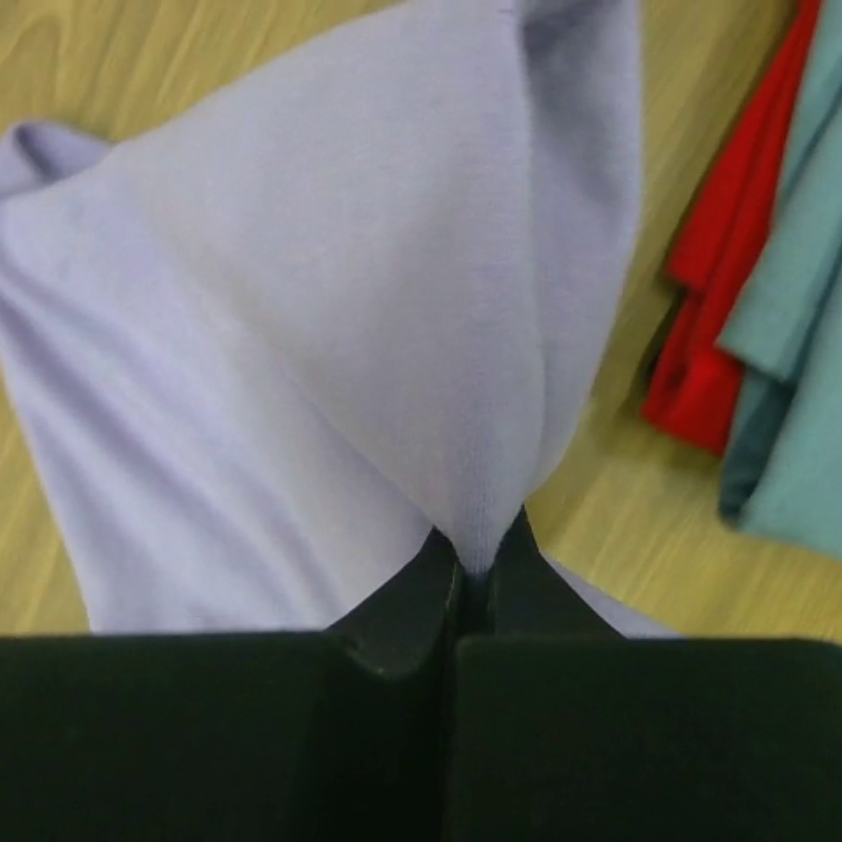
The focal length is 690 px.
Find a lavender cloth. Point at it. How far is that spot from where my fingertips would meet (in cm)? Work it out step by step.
Where the fingertips would meet: at (487, 515), depth ≈ 14.9 cm
Lavender cloth: at (297, 325), depth ≈ 22.8 cm
Ahead = object depth − fingertip depth = 22.8 − 14.9 = 7.9 cm
Right of the fingertips ≈ -6.6 cm
Down from the fingertips ≈ -5.3 cm
Straight-line distance = √(ahead² + right² + down²) = √(7.9² + (-6.6)² + (-5.3)²) = 11.6 cm
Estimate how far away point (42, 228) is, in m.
0.231
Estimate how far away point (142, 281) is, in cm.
23.7
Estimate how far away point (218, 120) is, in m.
0.231
